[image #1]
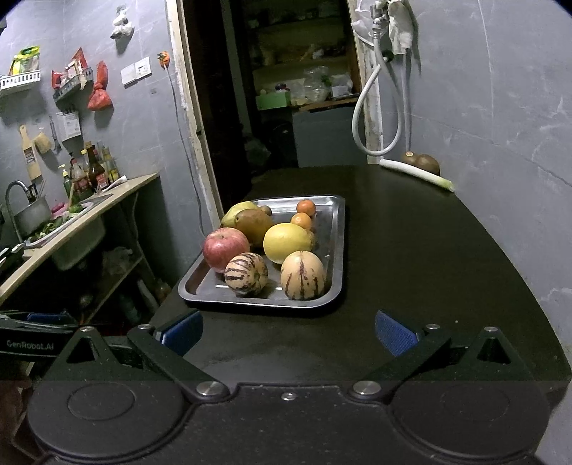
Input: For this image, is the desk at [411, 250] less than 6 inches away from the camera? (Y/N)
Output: N
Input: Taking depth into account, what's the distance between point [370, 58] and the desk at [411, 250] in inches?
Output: Approximately 31.9 inches
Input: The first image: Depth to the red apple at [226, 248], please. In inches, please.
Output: Approximately 13.1 inches
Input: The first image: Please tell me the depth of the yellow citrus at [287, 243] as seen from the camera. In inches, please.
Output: Approximately 13.2 inches
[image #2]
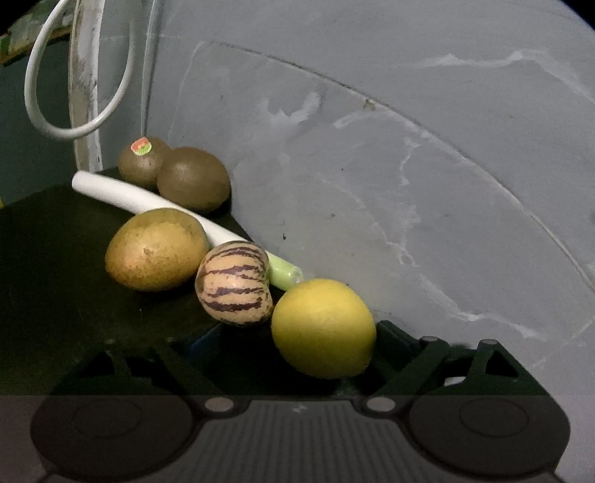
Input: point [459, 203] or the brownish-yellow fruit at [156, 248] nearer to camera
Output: Point [459, 203]
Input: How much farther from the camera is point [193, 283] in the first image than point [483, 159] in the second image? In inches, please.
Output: 10.1 inches
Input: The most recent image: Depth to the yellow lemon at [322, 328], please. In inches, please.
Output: Approximately 5.2 inches
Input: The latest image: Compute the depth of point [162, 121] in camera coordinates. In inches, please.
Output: Approximately 13.3 inches
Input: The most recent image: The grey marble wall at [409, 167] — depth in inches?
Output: Approximately 4.5 inches
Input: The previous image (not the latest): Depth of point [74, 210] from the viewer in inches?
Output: Approximately 33.1 inches
